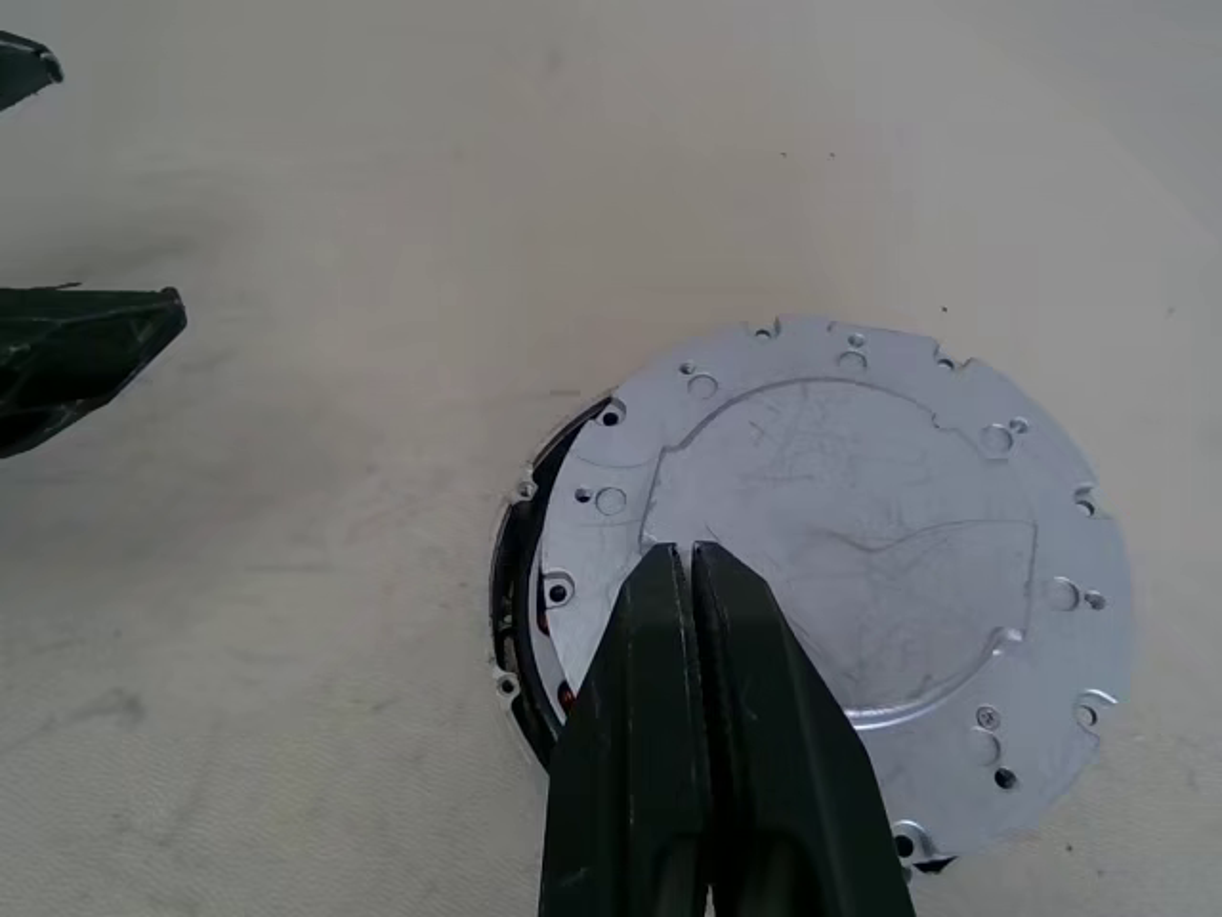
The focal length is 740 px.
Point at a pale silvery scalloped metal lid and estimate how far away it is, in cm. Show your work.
Pixel: (923, 524)
Opposite edges: (576, 442), (1124, 694)
Span in pixels = √((1124 - 576)² + (694 - 442)²) = 603 px
Real span ≈ 8.4 cm
Depth = focal length × real span / span in pixels = 740 × 8.4 / 603 = 10.3 cm
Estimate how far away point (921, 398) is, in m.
0.119
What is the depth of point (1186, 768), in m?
0.138
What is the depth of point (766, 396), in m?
0.117
